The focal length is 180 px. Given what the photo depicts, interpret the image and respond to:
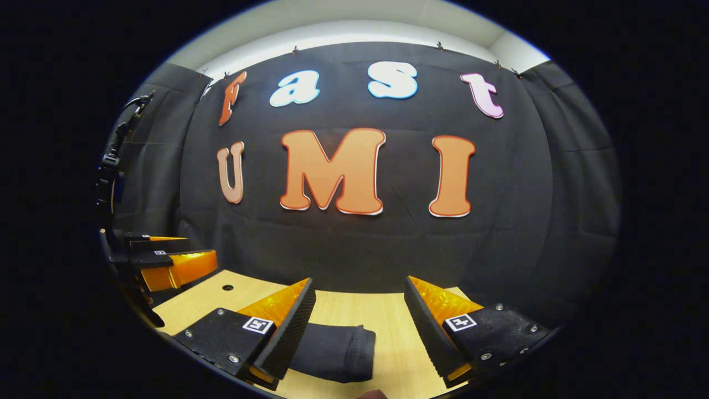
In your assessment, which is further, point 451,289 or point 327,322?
point 451,289

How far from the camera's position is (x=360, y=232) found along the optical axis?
0.569 meters

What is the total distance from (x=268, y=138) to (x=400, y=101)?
0.492 meters

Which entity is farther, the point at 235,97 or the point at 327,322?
the point at 235,97

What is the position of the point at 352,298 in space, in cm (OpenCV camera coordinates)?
(-1.1, 40.8, 58.7)

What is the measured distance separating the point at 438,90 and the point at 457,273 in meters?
0.792

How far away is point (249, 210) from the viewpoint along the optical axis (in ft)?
2.022

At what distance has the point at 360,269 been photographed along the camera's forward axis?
1.961ft

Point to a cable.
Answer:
(140, 100)

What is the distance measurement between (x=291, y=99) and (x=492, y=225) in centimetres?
93.5

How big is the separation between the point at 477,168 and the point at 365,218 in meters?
0.429

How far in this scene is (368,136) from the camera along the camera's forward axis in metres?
0.510

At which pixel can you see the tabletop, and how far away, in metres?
(227, 287), 0.518 metres

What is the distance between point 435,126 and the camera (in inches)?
19.07

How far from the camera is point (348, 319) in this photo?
461mm

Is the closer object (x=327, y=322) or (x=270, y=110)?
(x=327, y=322)

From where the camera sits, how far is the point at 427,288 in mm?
115

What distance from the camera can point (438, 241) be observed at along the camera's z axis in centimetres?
54.9

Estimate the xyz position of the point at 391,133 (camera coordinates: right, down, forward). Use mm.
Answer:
(112, -248, 503)
